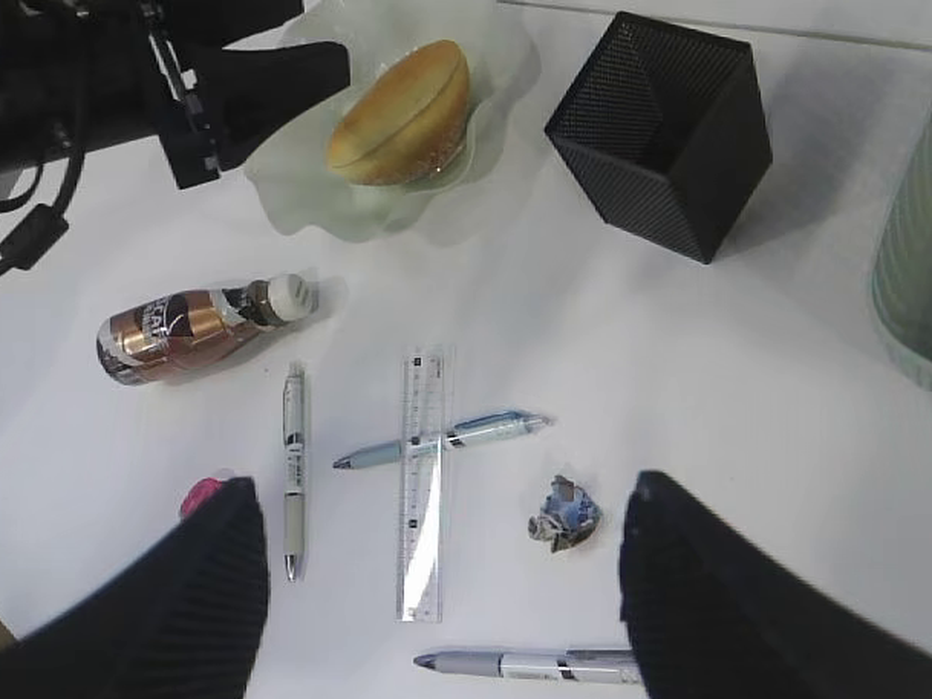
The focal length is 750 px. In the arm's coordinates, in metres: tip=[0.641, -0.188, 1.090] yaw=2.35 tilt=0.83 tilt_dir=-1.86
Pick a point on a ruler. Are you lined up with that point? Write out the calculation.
Ruler: pixel (424, 487)
Spot straight below the gripper: (709, 530)
Gap right in the image ≈ -0.166 m
Gap up in the image ≈ 0.030 m
Image right, in the arm's axes = (cos(yaw), sin(yaw)) = (cos(2.35), sin(2.35)) = (-0.703, 0.711)
Image up, in the arm's axes = (-sin(yaw), cos(yaw)) = (-0.711, -0.703)
Move = gap right × image right + gap up × image up = -0.166 × (-0.703, 0.711) + 0.030 × (-0.711, -0.703) = (0.095, -0.139) m
Target = tip + move = (0.641, -0.188) + (0.095, -0.139) = (0.736, -0.327) m
Distance to move = √(0.095² + (-0.139)²) = 0.168 m
Lined up (within 0.02 m)? 0.168 ≥ 0.02, so no
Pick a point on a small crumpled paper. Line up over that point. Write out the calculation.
Small crumpled paper: pixel (568, 510)
Spot straight below the gripper: (709, 530)
Gap right in the image ≈ -0.071 m
Gap up in the image ≈ 0.012 m
Image right, in the arm's axes = (cos(yaw), sin(yaw)) = (cos(2.35), sin(2.35)) = (-0.703, 0.711)
Image up, in the arm's axes = (-sin(yaw), cos(yaw)) = (-0.711, -0.703)
Move = gap right × image right + gap up × image up = -0.071 × (-0.703, 0.711) + 0.012 × (-0.711, -0.703) = (0.041, -0.059) m
Target = tip + move = (0.641, -0.188) + (0.041, -0.059) = (0.682, -0.247) m
Distance to move = √(0.041² + (-0.059)²) = 0.072 m
Already lined up (within 0.02 m)? 0.072 ≥ 0.02, so no
